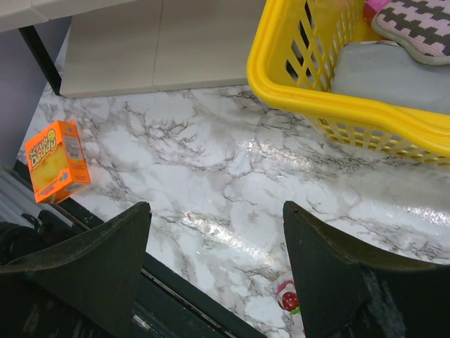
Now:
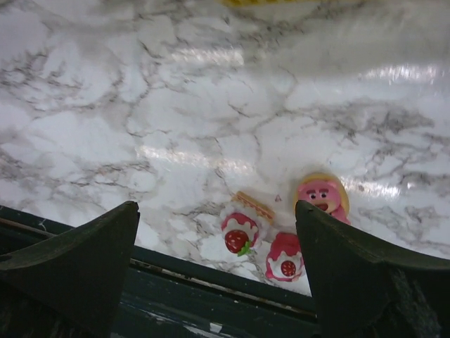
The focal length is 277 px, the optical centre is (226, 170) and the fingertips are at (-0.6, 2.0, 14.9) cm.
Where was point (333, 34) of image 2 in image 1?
[394, 176]
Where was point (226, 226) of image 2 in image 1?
[285, 288]
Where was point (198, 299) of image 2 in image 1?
out of view
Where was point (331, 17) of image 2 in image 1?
[395, 165]
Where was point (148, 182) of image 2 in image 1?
[223, 236]
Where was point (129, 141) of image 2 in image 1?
[221, 202]
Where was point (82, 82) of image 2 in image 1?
[203, 151]
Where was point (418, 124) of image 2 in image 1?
[448, 258]
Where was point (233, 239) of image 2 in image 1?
[291, 298]
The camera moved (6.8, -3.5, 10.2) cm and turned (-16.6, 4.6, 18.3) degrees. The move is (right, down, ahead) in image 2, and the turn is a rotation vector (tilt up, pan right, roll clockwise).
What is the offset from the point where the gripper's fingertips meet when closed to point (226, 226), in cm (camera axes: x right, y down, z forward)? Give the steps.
Same point in image 1: (285, 288)
Lens distortion: small
Without the rotation = (285, 288) rotated by (16.6, -4.6, -18.3) degrees = (278, 183)
Shift in x = 278 - 226 = 52 px
Pixels from centre = 278 - 226 = 52 px
Depth = (focal length * move right - pixels from centre * move ahead) / shift = (277 * 6.8 - 52 * 10.2) / 52 = (1883.6 - 530.4) / 52 = 1353.2 / 52 = 26.0 cm
Right of the camera = (x - centre x) * depth / focal length = (226 - 226) * 26.0 / 277 = 0.0 cm
Down from the camera = (y - centre y) * depth / focal length = (226 - 170) * 26.0 / 277 = 5.3 cm
From the fingertips = (right, down, depth) - fingertips = (0.0, 5.3, 26.0) - (-0.6, 2.0, 14.9) = (0.6, 3.3, 11.1) cm
Between the fingers? no
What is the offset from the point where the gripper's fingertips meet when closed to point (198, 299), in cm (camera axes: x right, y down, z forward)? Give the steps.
Same point in image 1: out of view, so can't triangulate
Depth by eye ≈ 36.0 cm
Right of the camera = (x - centre x) * depth / focal length = (198 - 226) * 36.0 / 277 = -3.6 cm
Down from the camera = (y - centre y) * depth / focal length = (299 - 170) * 36.0 / 277 = 16.8 cm
From the fingertips = (right, down, depth) - fingertips = (-3.6, 16.8, 36.0) - (-0.6, 2.0, 14.9) = (-3.0, 14.8, 21.1) cm
Between the fingers? no
